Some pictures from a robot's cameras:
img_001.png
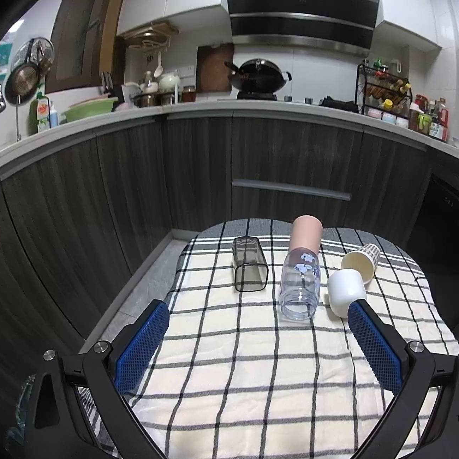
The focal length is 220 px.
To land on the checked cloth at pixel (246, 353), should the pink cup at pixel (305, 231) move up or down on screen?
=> down
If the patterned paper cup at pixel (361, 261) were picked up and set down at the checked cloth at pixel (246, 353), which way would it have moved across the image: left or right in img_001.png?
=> left
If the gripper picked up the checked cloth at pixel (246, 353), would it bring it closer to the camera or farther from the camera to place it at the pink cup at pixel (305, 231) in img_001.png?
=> farther
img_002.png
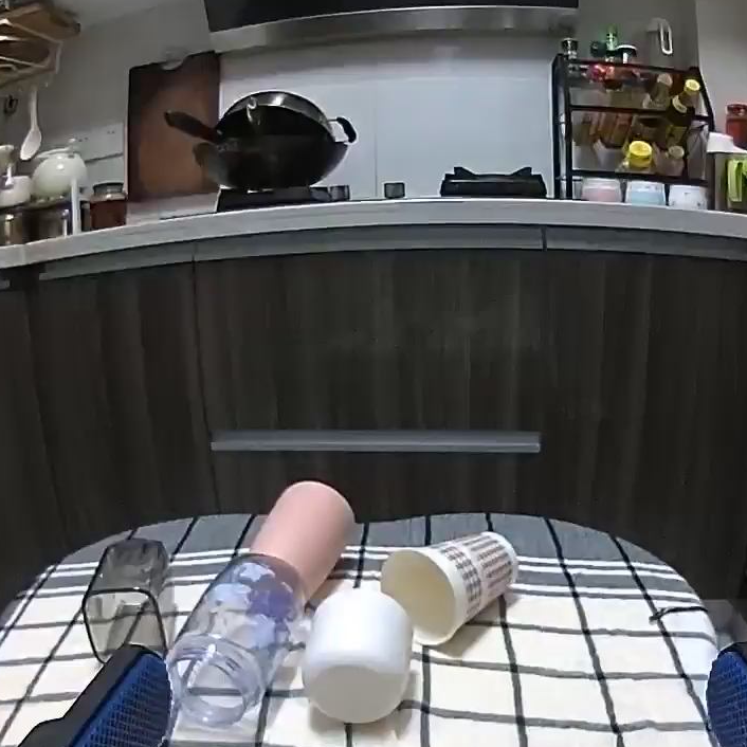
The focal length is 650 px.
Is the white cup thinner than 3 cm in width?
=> No.
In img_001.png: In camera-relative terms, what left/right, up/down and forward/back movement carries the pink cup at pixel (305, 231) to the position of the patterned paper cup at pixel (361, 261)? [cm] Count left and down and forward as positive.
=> -10.2, 6.0, -5.9
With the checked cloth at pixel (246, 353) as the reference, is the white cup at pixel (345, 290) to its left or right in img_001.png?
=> right
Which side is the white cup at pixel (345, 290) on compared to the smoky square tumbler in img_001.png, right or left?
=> right
